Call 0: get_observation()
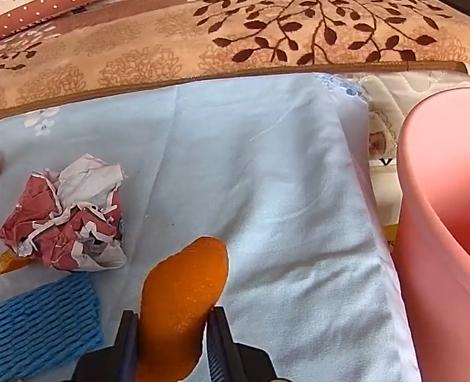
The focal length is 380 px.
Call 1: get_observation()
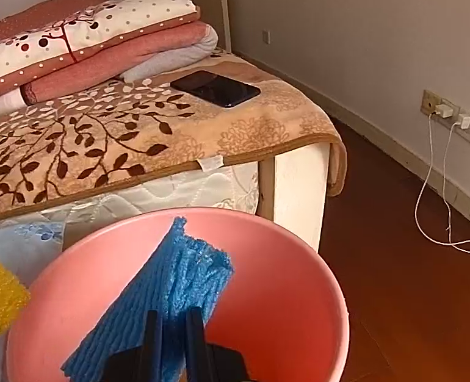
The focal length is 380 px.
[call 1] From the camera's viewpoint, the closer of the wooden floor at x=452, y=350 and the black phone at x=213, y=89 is the black phone.
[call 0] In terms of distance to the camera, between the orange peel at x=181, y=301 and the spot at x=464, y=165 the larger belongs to the spot at x=464, y=165.
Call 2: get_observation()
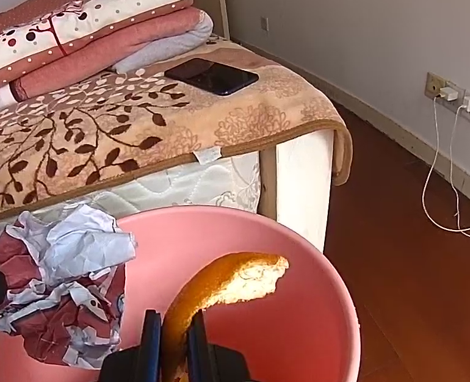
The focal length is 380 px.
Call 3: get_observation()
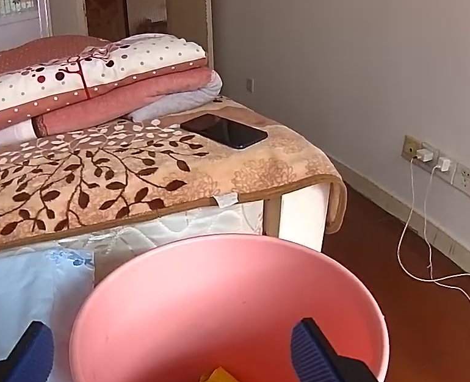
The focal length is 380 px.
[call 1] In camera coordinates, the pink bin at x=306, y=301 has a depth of 25.6 centimeters.
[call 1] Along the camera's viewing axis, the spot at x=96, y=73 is 64.1 centimeters out.
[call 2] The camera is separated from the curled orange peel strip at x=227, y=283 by 12.0 centimeters.
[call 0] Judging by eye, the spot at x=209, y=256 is 12.5 centimeters from the camera.
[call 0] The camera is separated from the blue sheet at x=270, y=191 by 23.8 centimeters.
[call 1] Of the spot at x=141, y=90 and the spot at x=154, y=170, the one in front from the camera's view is the spot at x=154, y=170.
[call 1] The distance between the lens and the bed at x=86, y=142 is 48.3 centimeters.
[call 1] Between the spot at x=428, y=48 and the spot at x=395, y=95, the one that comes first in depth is the spot at x=428, y=48.
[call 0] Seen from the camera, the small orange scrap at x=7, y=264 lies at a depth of 20.0 centimeters.
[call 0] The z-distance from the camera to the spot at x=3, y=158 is 30.8 centimeters.
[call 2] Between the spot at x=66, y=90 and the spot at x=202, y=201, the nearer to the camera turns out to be the spot at x=202, y=201.
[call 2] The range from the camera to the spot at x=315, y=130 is 48.2 centimeters.
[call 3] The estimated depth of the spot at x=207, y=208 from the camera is 55.2 centimeters.
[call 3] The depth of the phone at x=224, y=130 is 63.7 centimeters.
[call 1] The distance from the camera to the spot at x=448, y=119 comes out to 110.1 centimeters.
